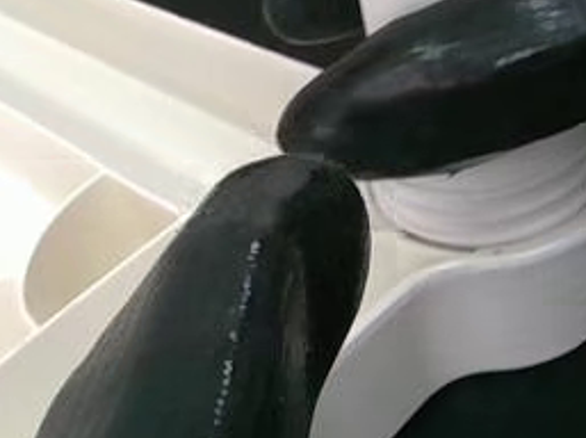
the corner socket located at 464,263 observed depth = 178 mm
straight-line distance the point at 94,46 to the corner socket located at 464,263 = 172 mm
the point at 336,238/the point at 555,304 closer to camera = the point at 336,238
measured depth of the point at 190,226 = 82 mm
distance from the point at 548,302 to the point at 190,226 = 117 mm
